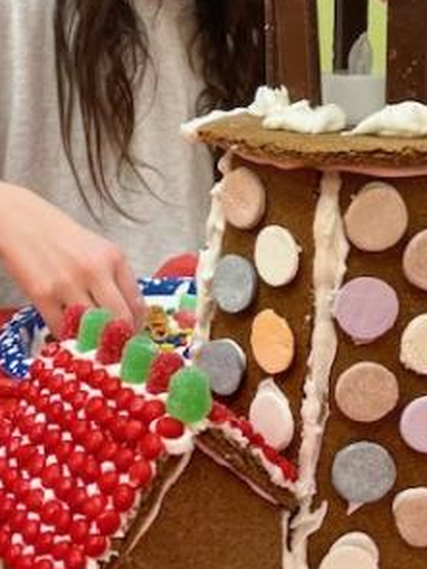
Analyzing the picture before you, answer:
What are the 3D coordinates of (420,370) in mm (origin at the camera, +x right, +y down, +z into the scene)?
(123, 51, 544)

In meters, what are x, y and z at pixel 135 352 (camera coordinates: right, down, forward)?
(-0.04, 0.04, 0.52)

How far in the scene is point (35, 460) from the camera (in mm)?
525

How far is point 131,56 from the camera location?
116cm

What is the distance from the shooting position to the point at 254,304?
0.56 metres

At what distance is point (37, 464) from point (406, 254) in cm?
24

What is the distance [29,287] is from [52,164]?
1.71 ft

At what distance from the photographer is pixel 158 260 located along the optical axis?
3.98ft

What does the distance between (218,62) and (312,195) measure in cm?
72

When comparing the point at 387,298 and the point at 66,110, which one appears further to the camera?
the point at 66,110

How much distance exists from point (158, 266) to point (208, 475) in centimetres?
70

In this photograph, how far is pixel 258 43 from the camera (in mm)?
1187

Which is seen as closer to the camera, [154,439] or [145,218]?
[154,439]

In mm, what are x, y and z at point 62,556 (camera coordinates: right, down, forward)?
(-76, 138, 478)

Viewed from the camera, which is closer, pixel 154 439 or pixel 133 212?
pixel 154 439

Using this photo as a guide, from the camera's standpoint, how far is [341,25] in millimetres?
635

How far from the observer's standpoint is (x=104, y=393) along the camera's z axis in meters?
0.52

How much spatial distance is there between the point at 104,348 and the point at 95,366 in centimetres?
1

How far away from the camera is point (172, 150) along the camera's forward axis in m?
1.24

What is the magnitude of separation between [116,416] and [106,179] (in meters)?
0.74

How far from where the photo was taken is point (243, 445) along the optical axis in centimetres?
53
